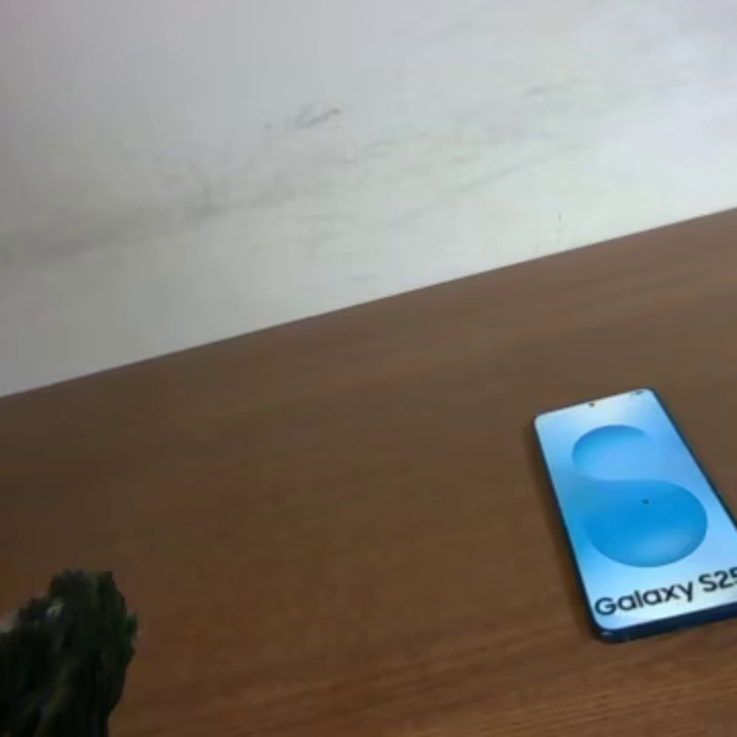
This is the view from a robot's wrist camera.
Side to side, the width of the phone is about 73 millimetres.
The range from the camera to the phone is 284 millimetres.
